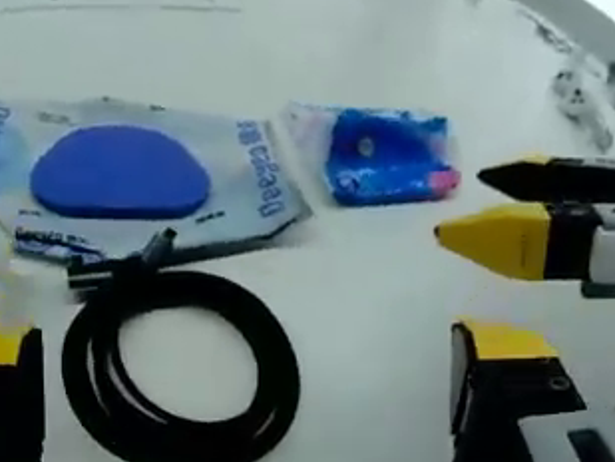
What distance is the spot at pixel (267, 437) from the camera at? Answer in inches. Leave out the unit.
7.0
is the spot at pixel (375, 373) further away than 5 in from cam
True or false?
true
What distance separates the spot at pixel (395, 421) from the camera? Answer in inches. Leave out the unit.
8.2
